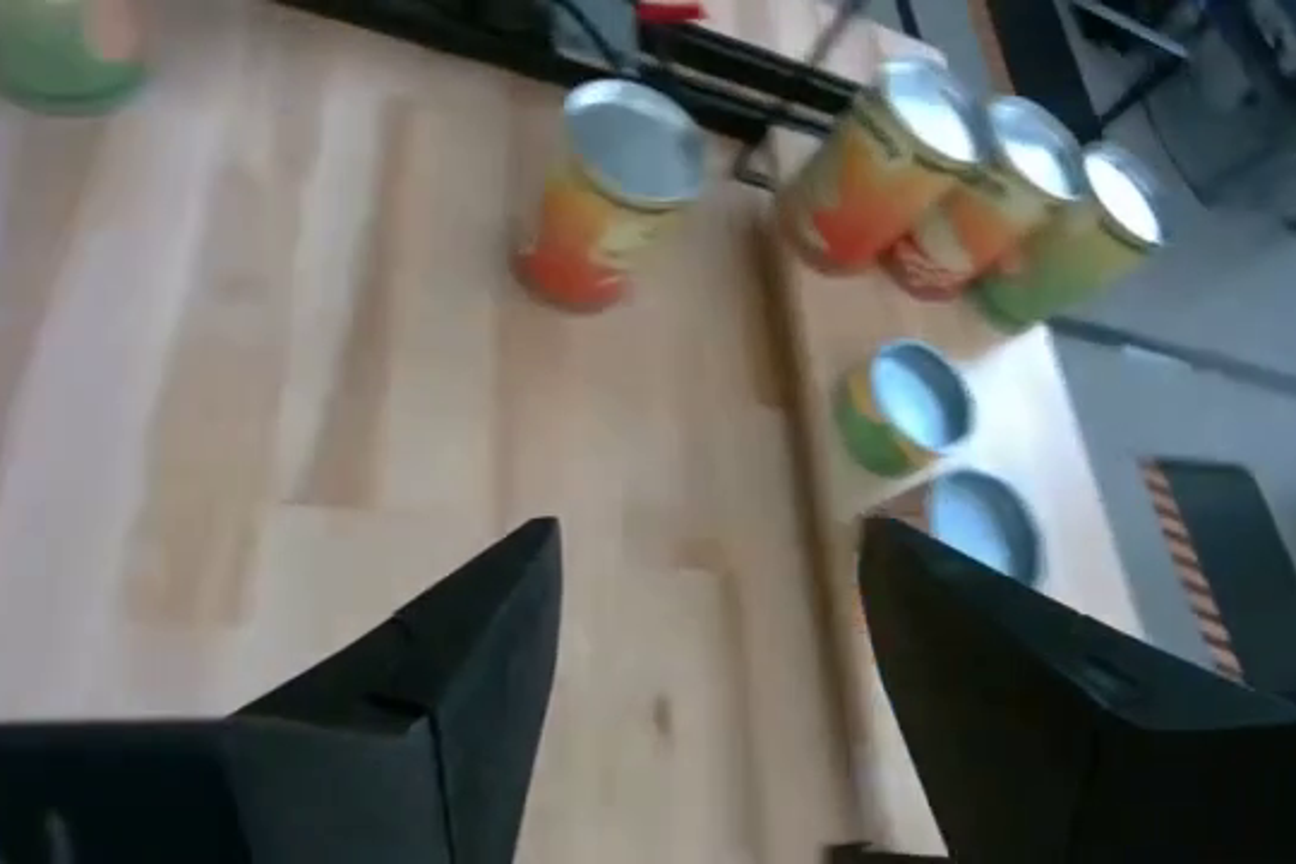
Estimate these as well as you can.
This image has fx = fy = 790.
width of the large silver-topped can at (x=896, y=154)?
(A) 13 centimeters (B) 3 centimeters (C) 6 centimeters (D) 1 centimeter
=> C
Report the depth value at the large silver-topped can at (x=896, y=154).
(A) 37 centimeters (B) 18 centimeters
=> A
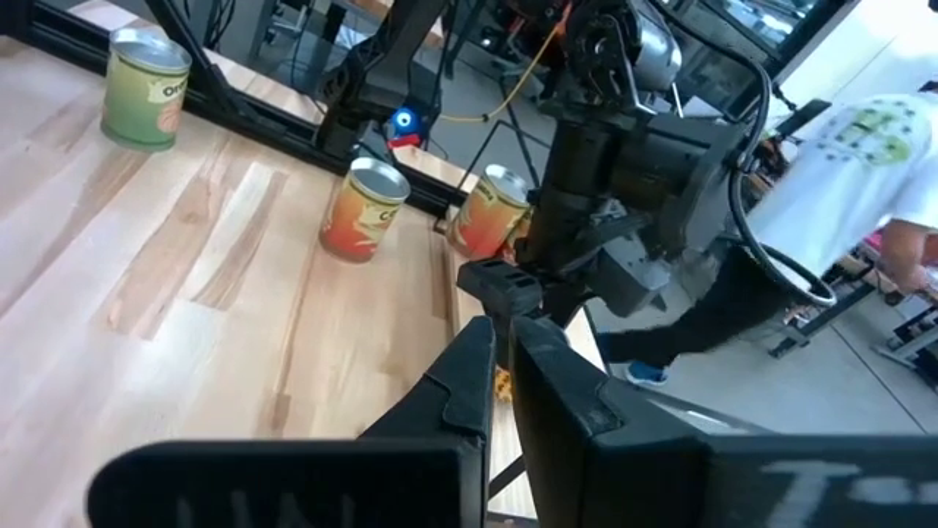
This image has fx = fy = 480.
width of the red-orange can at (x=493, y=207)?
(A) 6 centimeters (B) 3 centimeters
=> A
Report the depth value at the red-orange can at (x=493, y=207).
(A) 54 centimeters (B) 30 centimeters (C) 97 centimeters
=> A
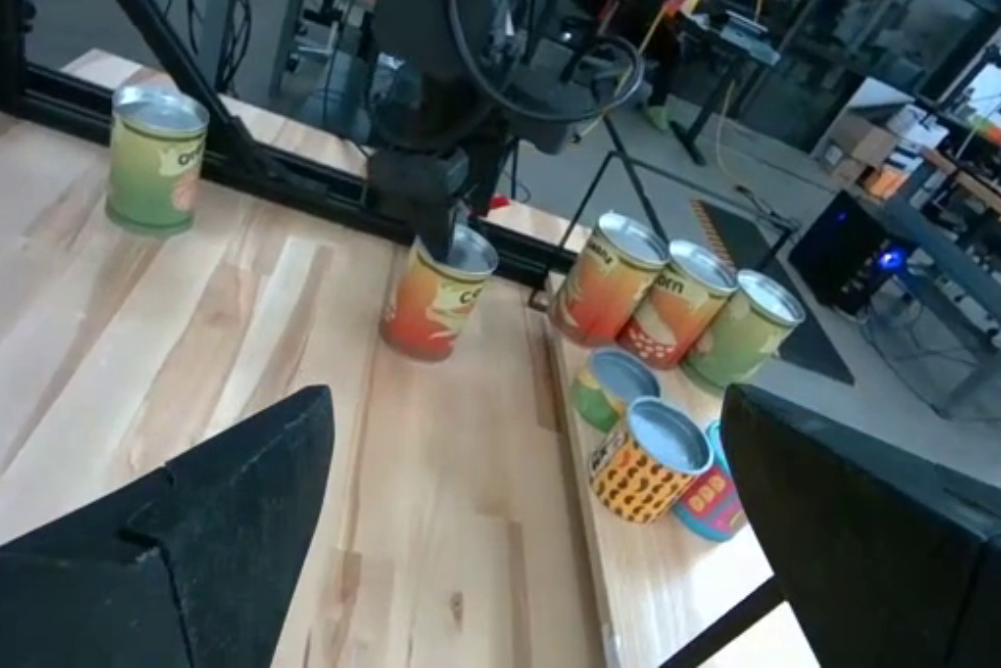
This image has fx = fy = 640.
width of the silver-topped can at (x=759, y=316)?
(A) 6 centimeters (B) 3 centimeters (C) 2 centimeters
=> A
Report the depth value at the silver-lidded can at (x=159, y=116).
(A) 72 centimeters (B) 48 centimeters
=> B
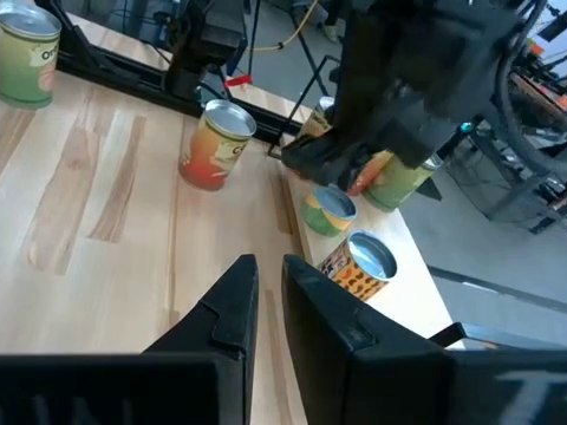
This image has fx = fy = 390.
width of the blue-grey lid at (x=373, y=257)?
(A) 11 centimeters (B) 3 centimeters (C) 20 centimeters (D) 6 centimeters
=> D
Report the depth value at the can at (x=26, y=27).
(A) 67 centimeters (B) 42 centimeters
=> B
